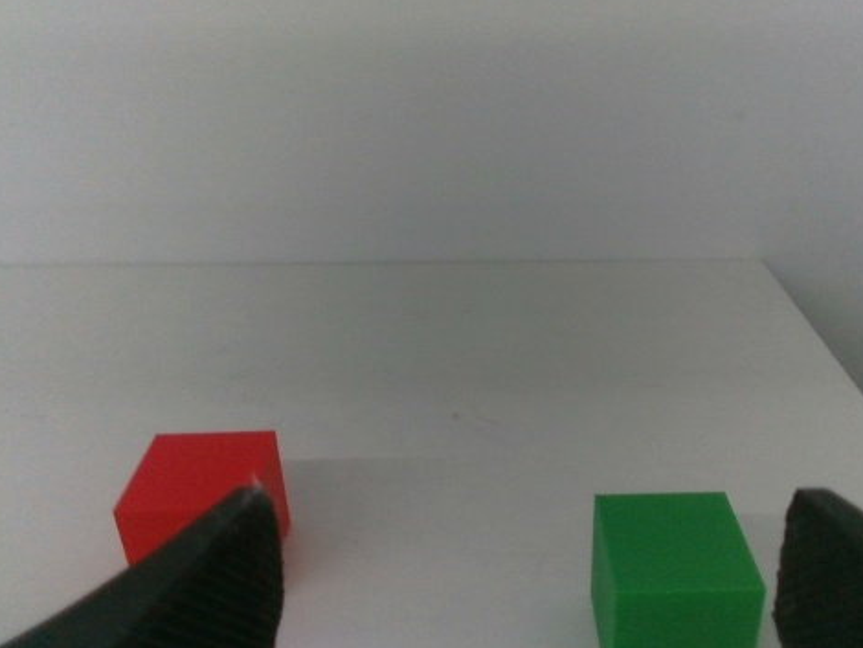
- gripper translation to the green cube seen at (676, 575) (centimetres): 6 right; 10 down; 13 forward
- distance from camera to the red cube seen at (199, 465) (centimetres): 34
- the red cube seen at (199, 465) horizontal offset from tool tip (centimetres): 12 left
